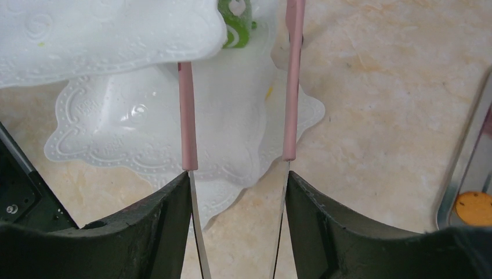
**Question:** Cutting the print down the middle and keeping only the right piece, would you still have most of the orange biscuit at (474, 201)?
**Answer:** Yes

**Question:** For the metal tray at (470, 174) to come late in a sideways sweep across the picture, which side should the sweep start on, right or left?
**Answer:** Left

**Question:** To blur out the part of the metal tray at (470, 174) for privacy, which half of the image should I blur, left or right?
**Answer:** Right

